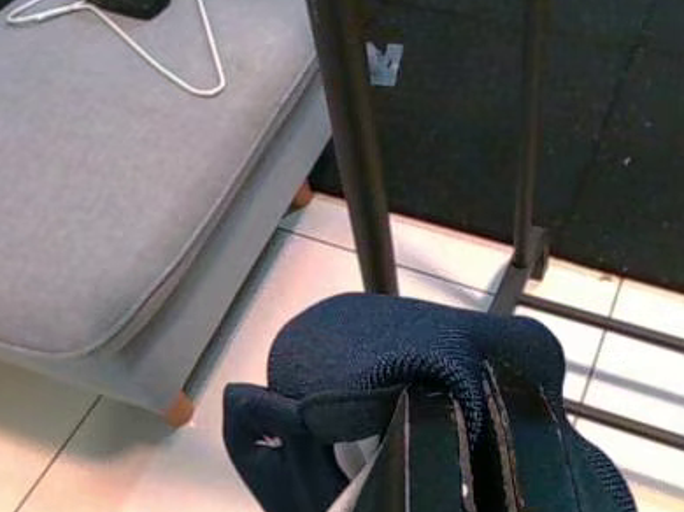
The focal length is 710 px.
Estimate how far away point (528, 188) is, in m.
0.710
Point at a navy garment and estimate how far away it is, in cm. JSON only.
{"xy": [342, 358], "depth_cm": 11.6}
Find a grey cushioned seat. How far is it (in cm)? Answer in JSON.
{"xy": [35, 186], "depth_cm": 60.8}
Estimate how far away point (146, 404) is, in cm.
70.6
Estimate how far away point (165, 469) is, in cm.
84.7
